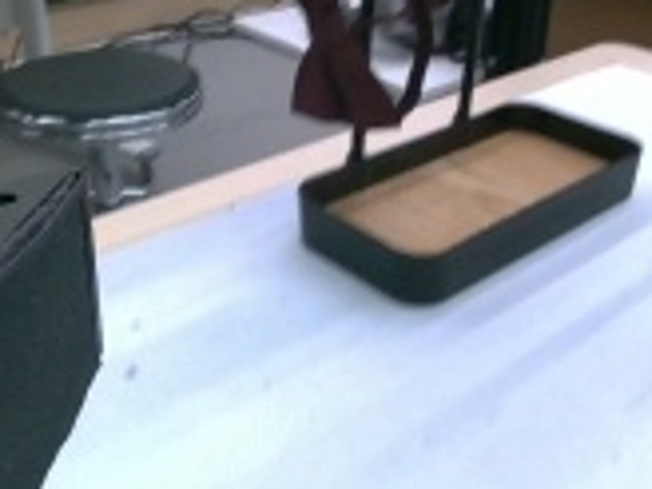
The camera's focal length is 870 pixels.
What depth does the camera see the spot at [292, 41] at in meters? Leave out the unit. Answer: 2.70
What depth does the camera see the spot at [522, 451] at in meters? Leave out the unit. Answer: 0.33
What depth does the camera see the spot at [109, 53] at in meters? Leave out the unit. Answer: 1.39
What depth does the camera see the spot at [188, 81] at in meters? Leave out the unit. Answer: 1.30
What depth does the camera see the spot at [351, 105] at in meters? Leave out the unit. Answer: 0.41
What depth does the camera see the spot at [622, 284] at in meters? Leave out the unit. Answer: 0.43
what is distance of the spot at [650, 41] to the camera
Give it in meters. Leave out the unit. Answer: 2.06
What's the spatial distance between the spot at [292, 41] and the spot at [109, 53] in meters? Leave out the unit. Answer: 1.37
